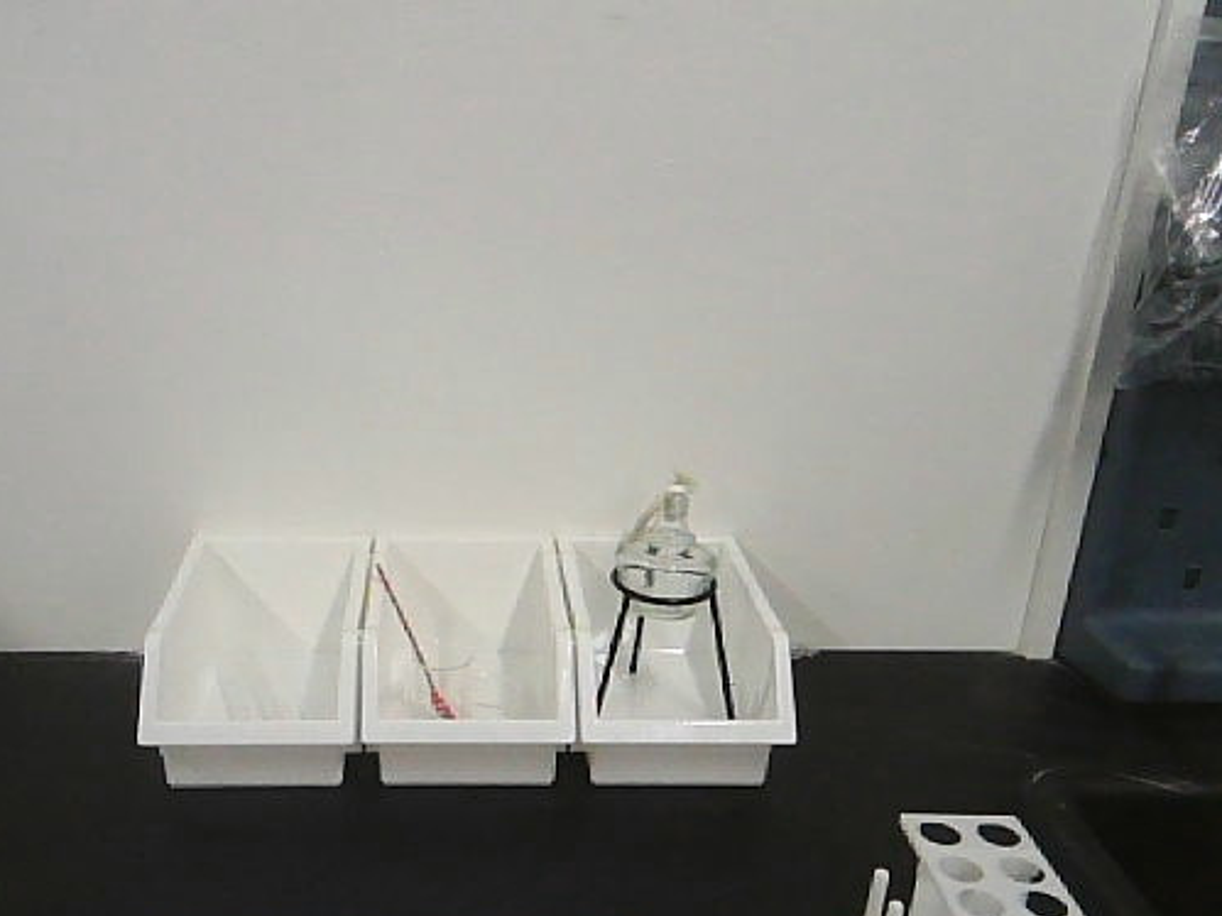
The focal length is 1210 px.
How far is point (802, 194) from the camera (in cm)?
93.7
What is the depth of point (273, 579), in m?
1.046
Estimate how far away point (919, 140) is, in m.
0.921
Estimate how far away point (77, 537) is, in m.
1.044
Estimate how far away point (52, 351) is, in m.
0.985
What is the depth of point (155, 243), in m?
0.944
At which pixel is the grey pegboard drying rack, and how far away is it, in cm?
(1171, 446), 97.8 cm
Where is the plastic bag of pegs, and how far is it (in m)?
(1184, 336), 0.877 m
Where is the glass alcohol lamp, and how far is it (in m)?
(662, 562), 0.930 m
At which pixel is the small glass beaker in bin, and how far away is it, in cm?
(449, 682), 99.8 cm
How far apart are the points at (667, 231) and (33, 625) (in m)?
0.642
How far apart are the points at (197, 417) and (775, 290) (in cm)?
48.0
